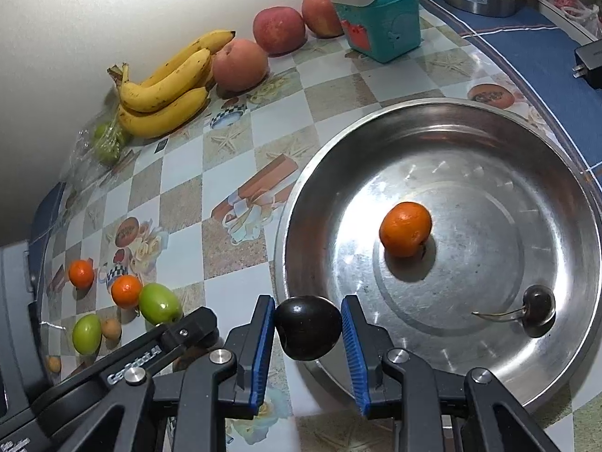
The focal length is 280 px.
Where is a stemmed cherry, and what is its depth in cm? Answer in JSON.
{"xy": [536, 306], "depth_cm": 12.8}
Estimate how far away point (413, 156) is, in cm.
21.0
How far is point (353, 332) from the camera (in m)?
0.090
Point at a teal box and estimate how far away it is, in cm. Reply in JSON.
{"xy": [379, 22], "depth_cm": 21.7}
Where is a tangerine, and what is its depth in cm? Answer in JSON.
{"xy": [406, 229], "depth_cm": 16.1}
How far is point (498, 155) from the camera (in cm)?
17.5
